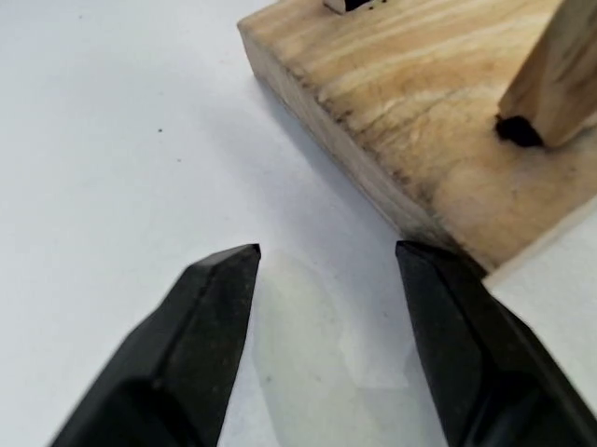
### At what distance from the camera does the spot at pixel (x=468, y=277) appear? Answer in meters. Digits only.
0.065

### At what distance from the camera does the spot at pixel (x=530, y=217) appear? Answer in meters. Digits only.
0.069

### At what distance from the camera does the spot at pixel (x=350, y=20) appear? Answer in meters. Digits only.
0.117

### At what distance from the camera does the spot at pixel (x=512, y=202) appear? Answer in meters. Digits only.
0.071

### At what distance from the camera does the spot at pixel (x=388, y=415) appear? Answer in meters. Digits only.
0.083

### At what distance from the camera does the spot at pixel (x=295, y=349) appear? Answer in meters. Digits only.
0.095

